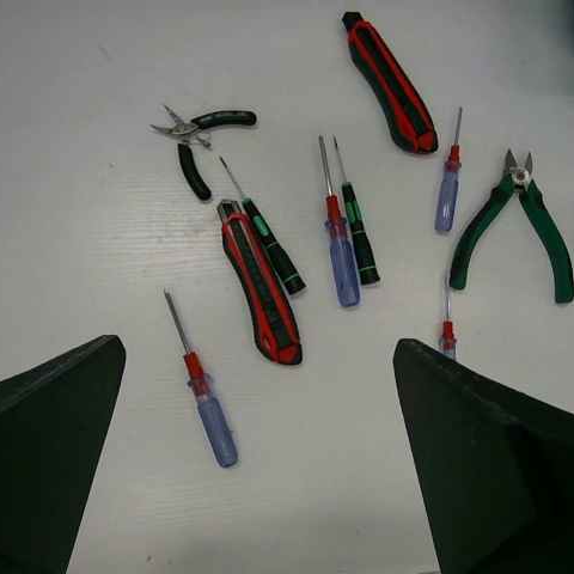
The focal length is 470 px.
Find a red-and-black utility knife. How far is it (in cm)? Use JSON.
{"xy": [411, 126], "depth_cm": 43.8}
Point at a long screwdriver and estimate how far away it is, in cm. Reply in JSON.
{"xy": [284, 266], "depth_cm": 41.8}
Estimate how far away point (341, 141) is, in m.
0.449
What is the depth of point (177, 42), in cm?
45.0
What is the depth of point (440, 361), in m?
0.118
